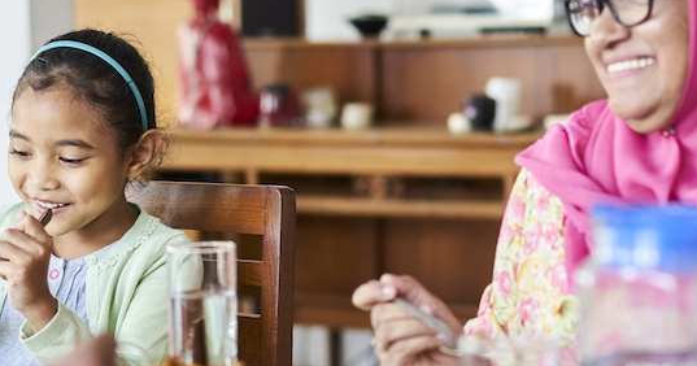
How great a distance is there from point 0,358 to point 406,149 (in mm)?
2409

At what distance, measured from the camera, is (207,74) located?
14.7 feet

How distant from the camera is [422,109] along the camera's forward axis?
184 inches

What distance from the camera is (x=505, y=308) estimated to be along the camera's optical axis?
175cm

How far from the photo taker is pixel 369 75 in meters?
4.71

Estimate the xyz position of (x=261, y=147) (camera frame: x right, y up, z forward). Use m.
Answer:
(-0.28, 0.11, 4.44)

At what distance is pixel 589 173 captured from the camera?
1725 mm

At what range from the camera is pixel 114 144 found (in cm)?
196

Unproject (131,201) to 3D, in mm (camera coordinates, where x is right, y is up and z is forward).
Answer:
(-317, -27, 2019)

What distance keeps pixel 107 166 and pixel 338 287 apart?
273 cm

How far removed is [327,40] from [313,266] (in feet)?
2.47

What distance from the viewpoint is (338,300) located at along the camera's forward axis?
458cm

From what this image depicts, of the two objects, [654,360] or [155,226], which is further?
[155,226]

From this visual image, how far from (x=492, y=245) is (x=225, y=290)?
3.20m

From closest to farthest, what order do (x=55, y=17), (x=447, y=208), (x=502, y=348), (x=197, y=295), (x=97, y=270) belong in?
(x=502, y=348) → (x=197, y=295) → (x=97, y=270) → (x=55, y=17) → (x=447, y=208)

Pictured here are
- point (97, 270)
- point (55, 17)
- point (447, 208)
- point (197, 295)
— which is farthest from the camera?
point (447, 208)

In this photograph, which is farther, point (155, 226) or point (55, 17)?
point (55, 17)

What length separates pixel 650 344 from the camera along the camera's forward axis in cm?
86

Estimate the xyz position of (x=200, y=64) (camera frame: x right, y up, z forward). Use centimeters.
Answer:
(-48, 38, 449)

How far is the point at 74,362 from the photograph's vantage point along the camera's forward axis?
77cm

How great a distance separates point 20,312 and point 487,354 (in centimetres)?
107

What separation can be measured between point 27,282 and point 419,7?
134 inches

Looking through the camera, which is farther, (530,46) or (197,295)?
(530,46)
